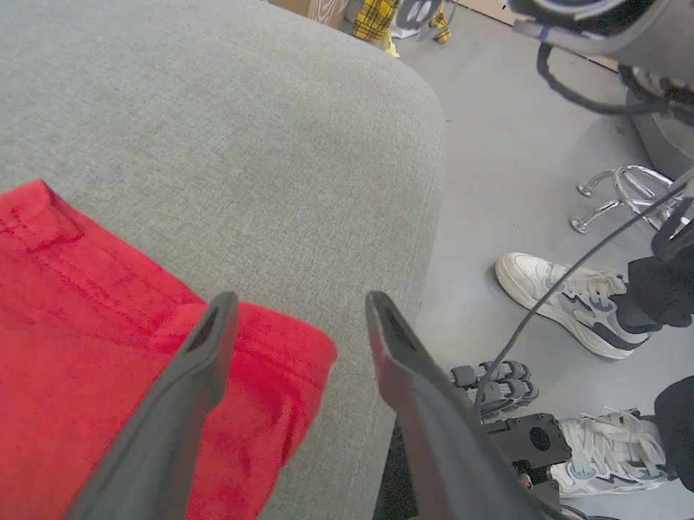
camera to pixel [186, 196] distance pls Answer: 7.1 inches.
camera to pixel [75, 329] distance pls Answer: 4.9 inches.
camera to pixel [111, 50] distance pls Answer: 9.1 inches.
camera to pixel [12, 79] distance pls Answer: 7.2 inches.
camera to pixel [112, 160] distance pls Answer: 6.9 inches.
